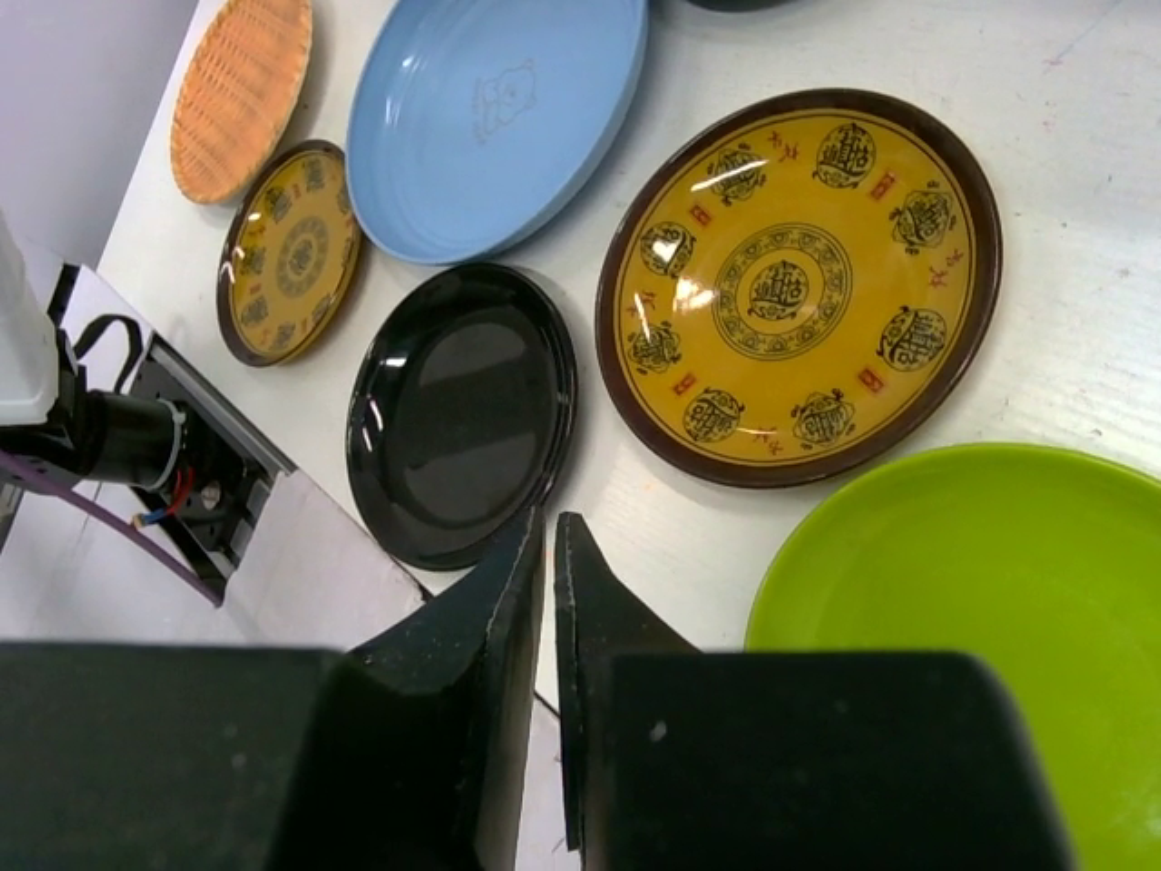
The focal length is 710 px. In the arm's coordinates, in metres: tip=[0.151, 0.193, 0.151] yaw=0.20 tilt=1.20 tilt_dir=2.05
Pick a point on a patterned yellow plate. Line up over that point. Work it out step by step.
Patterned yellow plate: pixel (800, 276)
Where the gripper would land: (762, 559)
Error right in the image ≈ 0.015 m
Error up in the image ≈ 0.106 m
Image right, in the arm's axes = (cos(yaw), sin(yaw)) = (cos(0.20), sin(0.20)) = (0.980, 0.199)
Image up, in the arm's axes = (-sin(yaw), cos(yaw)) = (-0.199, 0.980)
Move = error right × image right + error up × image up = 0.015 × (0.980, 0.199) + 0.106 × (-0.199, 0.980) = (-0.006, 0.107) m
Goal = tip + move = (0.151, 0.193) + (-0.006, 0.107) = (0.145, 0.300) m
Distance to move = √((-0.006)² + 0.107²) = 0.107 m
Already lined up (within 0.02 m)? 0.107 ≥ 0.02, so no
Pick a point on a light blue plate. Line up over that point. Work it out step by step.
Light blue plate: pixel (490, 107)
Where the gripper would land: (762, 559)
Error right in the image ≈ -0.144 m
Error up in the image ≈ 0.247 m
Image right, in the arm's axes = (cos(yaw), sin(yaw)) = (cos(0.20), sin(0.20)) = (0.980, 0.199)
Image up, in the arm's axes = (-sin(yaw), cos(yaw)) = (-0.199, 0.980)
Move = error right × image right + error up × image up = -0.144 × (0.980, 0.199) + 0.247 × (-0.199, 0.980) = (-0.190, 0.213) m
Goal = tip + move = (0.151, 0.193) + (-0.190, 0.213) = (-0.039, 0.406) m
Distance to move = √((-0.190)² + 0.213²) = 0.285 m
Already lined up (within 0.02 m)? 0.285 ≥ 0.02, so no
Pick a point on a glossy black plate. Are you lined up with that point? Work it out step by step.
Glossy black plate: pixel (461, 416)
Where the gripper would land: (762, 559)
Error right in the image ≈ -0.158 m
Error up in the image ≈ 0.076 m
Image right, in the arm's axes = (cos(yaw), sin(yaw)) = (cos(0.20), sin(0.20)) = (0.980, 0.199)
Image up, in the arm's axes = (-sin(yaw), cos(yaw)) = (-0.199, 0.980)
Move = error right × image right + error up × image up = -0.158 × (0.980, 0.199) + 0.076 × (-0.199, 0.980) = (-0.170, 0.043) m
Goal = tip + move = (0.151, 0.193) + (-0.170, 0.043) = (-0.019, 0.236) m
Distance to move = √((-0.170)² + 0.043²) = 0.175 m
Lined up (within 0.02 m)? 0.175 ≥ 0.02, so no
